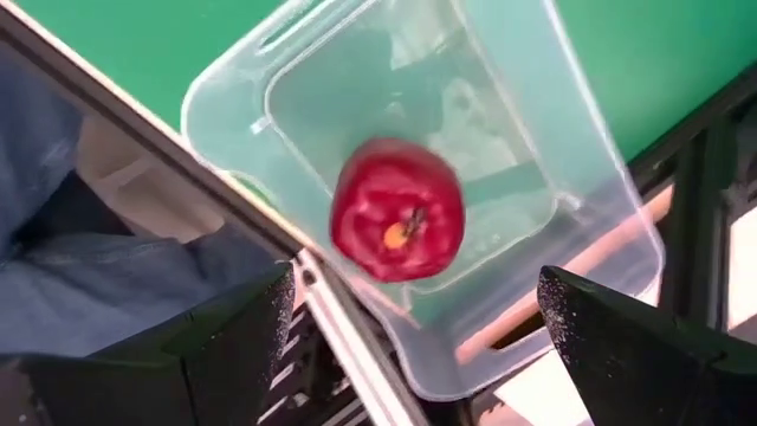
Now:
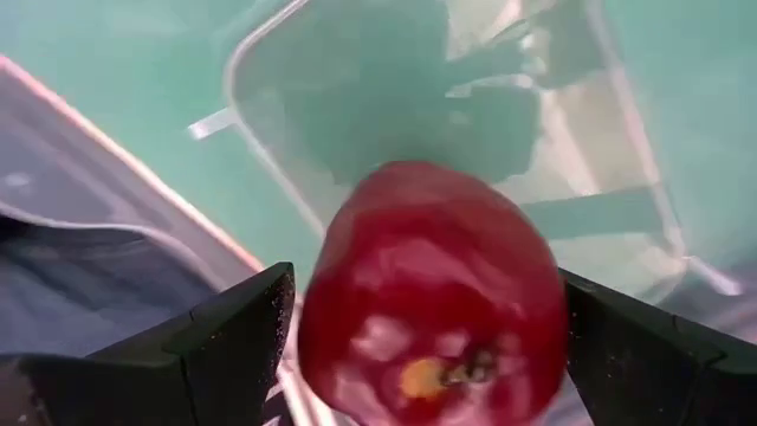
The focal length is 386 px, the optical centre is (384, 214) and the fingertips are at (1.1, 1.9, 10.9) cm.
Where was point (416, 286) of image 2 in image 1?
[386, 186]
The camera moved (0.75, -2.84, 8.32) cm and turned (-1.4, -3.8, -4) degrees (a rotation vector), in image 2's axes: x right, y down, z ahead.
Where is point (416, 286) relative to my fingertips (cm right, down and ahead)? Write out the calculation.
Match in image 1: (386, 186)
Lens distortion: small
Corrected for the turn = (386, 186) rotated by (1.4, 3.8, 4) degrees = (414, 178)
Shift in y = 178 - 286 = -108 px
Pixels from centre = 178 - 214 = -36 px
Depth = (focal length × move down - pixels from centre × move ahead) / shift = (386 × (-2.84) - (-36) × 8.32) / (-108) = (-1096.24 - (-299.52)) / (-108) = -796.72 / (-108) = 7.4 cm
Right of the camera = (x - centre x) × depth / focal length = (416 - 384) × 7.4 / 386 = 0.6 cm
Down from the camera = (y - centre y) × depth / focal length = (286 - 214) × 7.4 / 386 = 1.4 cm
Offset = (right, down, depth) - fingertips = (0.6, 1.4, 7.4) - (1.1, 1.9, 10.9) = (-0.5, -0.5, -3.5) cm
Between the fingers? maybe
